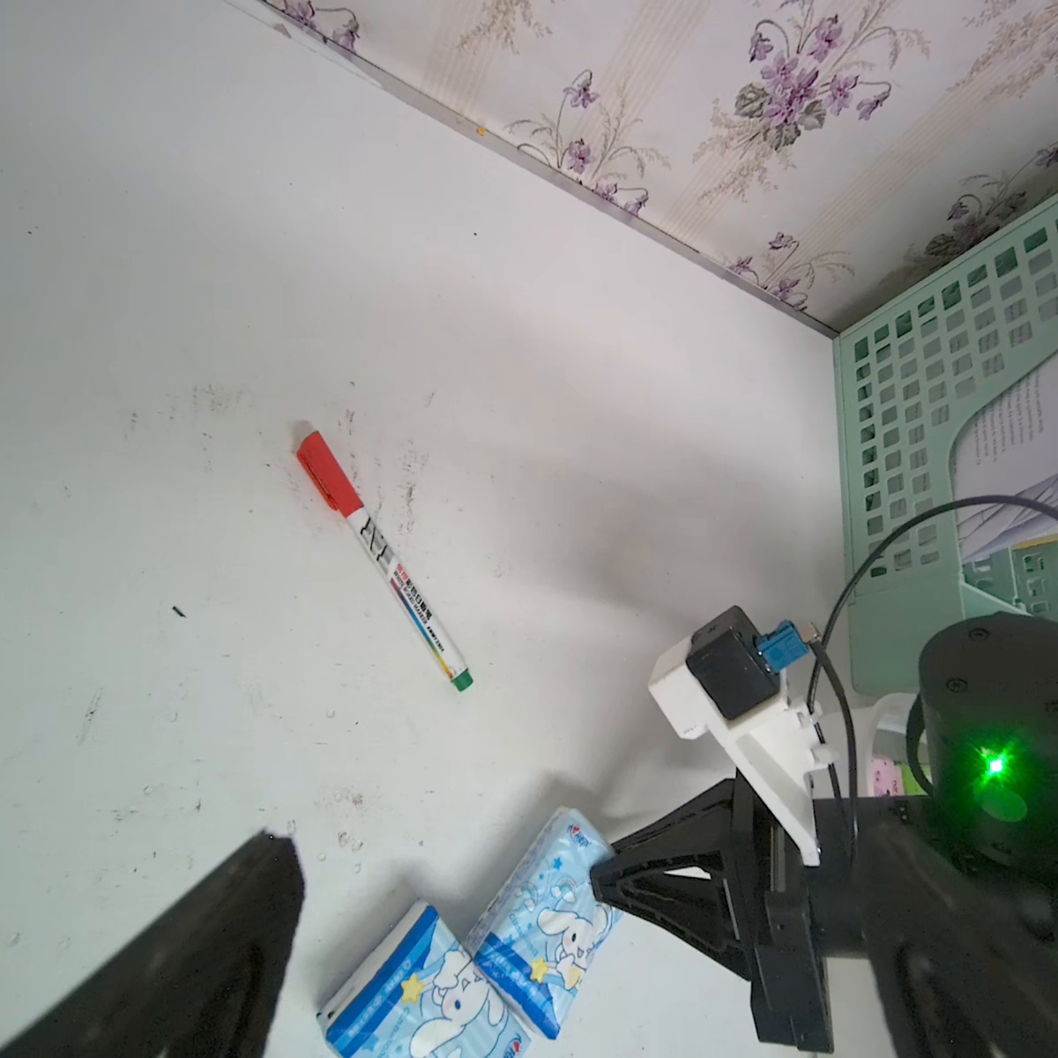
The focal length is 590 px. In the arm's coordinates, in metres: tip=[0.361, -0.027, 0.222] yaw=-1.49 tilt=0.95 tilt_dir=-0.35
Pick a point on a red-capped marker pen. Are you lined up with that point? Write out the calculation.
Red-capped marker pen: pixel (320, 465)
Spot straight below the gripper: (342, 797)
Error right in the picture ≈ -0.032 m
Error up in the picture ≈ 0.143 m
Picture right, in the arm's axes = (cos(yaw), sin(yaw)) = (cos(-1.49), sin(-1.49)) = (0.081, -0.997)
Picture up, in the arm's axes = (-sin(yaw), cos(yaw)) = (0.997, 0.081)
Move = error right × picture right + error up × picture up = -0.032 × (0.081, -0.997) + 0.143 × (0.997, 0.081) = (0.140, 0.043) m
Target = tip + move = (0.361, -0.027) + (0.140, 0.043) = (0.501, 0.016) m
Length of the move = √(0.140² + 0.043²) = 0.146 m
Lined up (within 0.02 m)? 0.146 ≥ 0.02, so no
